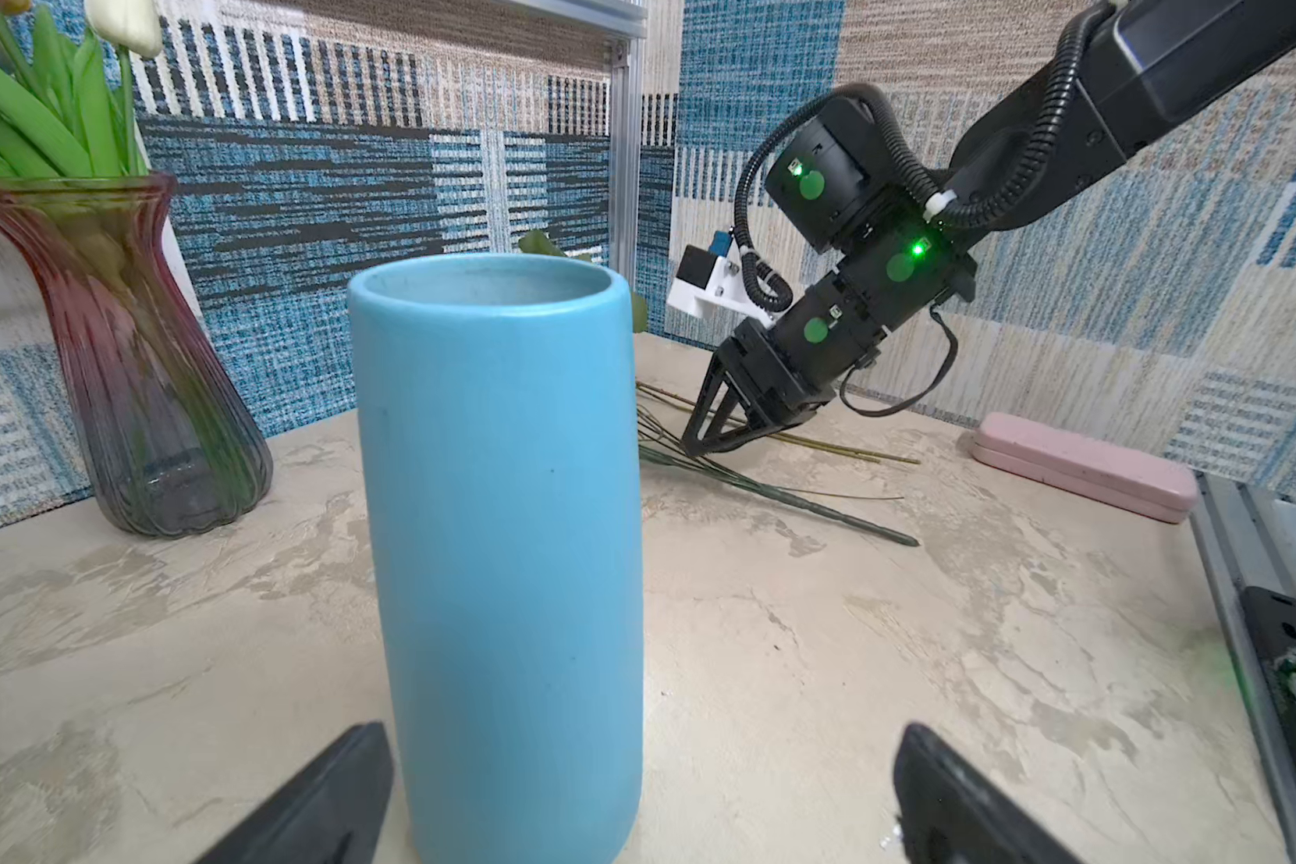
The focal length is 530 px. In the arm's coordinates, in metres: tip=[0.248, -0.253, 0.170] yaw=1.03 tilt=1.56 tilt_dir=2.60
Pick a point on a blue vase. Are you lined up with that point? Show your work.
Blue vase: pixel (491, 339)
Spot straight below the gripper: below the picture
Error right in the picture ≈ -0.030 m
Error up in the picture ≈ 0.051 m
Picture right, in the arm's axes = (cos(yaw), sin(yaw)) = (cos(1.03), sin(1.03)) = (0.515, 0.857)
Picture up, in the arm's axes = (-sin(yaw), cos(yaw)) = (-0.857, 0.515)
Move = error right × picture right + error up × picture up = -0.030 × (0.515, 0.857) + 0.051 × (-0.857, 0.515) = (-0.059, 0.001) m
Target = tip + move = (0.248, -0.253) + (-0.059, 0.001) = (0.189, -0.252) m
Distance to move = √((-0.059)² + 0.001²) = 0.059 m
Lined up (within 0.02 m)? 0.059 ≥ 0.02, so no
